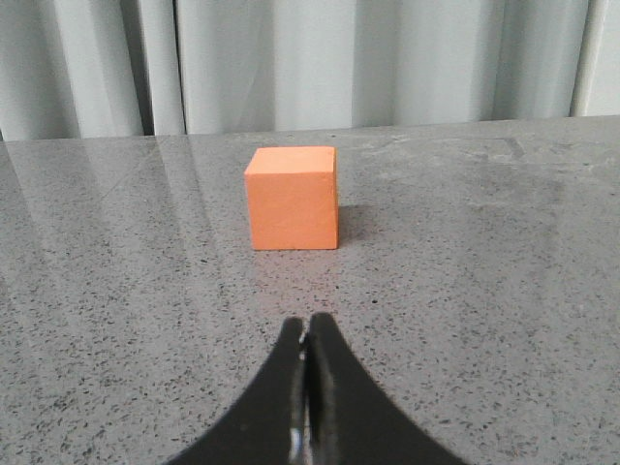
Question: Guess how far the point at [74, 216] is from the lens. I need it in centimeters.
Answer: 41.8

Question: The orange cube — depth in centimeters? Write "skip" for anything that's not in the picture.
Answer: 32.5

